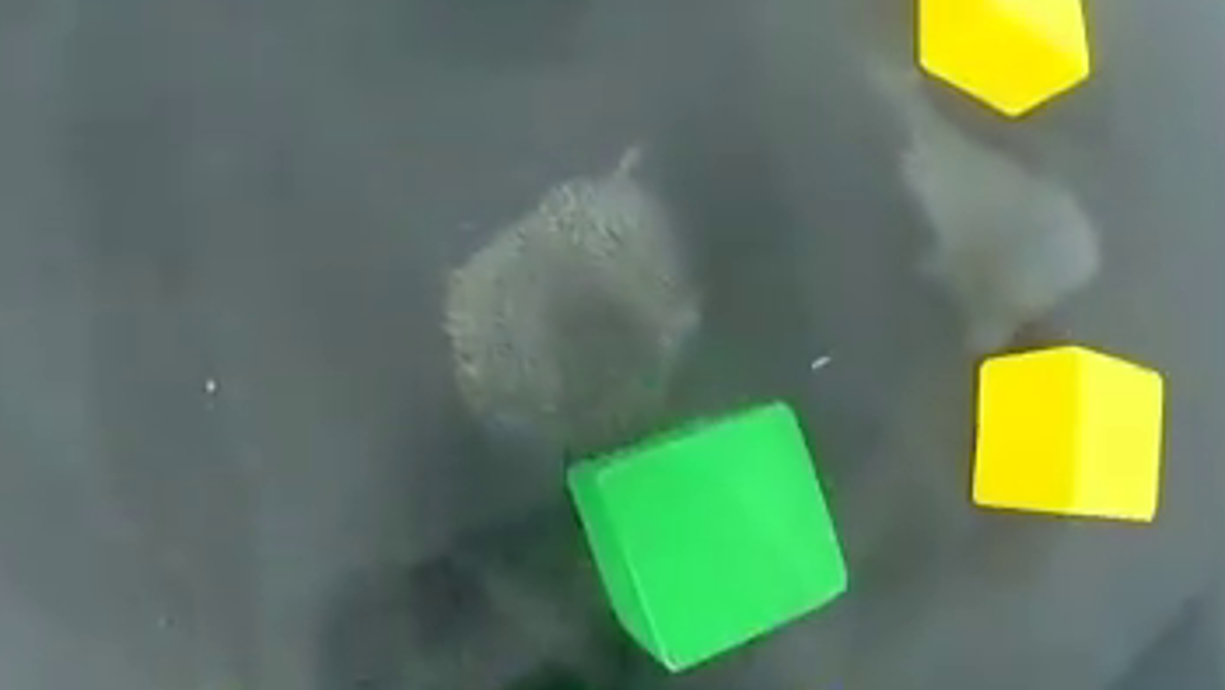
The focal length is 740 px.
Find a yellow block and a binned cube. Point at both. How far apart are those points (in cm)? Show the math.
Yellow block: at (1069, 443), depth: about 10.6 cm
Binned cube: at (712, 534), depth: about 9.2 cm
Difference across the image: about 7.1 cm
Depth difference = 10.6 - 9.2 = 1.4 cm
Total distance = sqrt(difference across the image^2 + depth difference^2) = sqrt(7.1^2 + 1.4^2) = 7.2 cm
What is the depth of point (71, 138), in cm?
11.1
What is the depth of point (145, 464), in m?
0.114
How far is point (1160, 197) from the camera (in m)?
0.135
